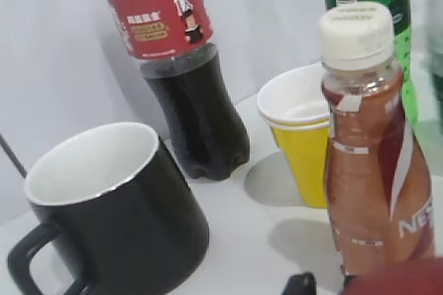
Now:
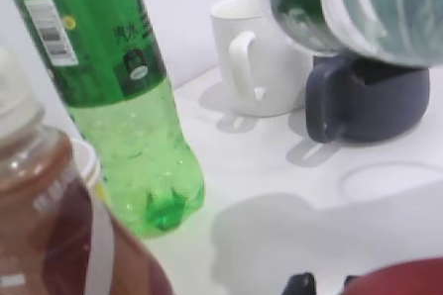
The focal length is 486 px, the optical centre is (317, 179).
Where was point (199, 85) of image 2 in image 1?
hidden
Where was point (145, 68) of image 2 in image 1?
[401, 15]
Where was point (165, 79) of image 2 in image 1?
[409, 25]
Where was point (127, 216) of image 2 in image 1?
hidden
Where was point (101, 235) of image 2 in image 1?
[408, 132]
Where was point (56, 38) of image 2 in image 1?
out of view
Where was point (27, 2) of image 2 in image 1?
out of view
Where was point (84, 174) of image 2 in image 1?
hidden
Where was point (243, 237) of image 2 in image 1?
out of view
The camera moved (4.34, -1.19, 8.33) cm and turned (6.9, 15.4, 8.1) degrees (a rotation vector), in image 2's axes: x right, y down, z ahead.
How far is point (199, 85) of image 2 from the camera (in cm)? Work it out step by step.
In image 1: hidden, so can't triangulate
Depth ~ 49.8 cm
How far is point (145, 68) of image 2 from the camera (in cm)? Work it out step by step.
In image 1: (401, 15)
Lens distortion: small
Without the rotation = (401, 15) rotated by (-6.9, -15.4, -8.1) degrees = (250, 78)
Shift in x = 250 - 145 = 105 px
Pixels from centre = 250 - 317 = -67 px
Depth = (focal length * move right - pixels from centre * move ahead) / shift = (486 * 4.34 - (-67) * 8.33) / 105 = (2109.24 - (-558.11)) / 105 = 2667.35 / 105 = 25.4 cm
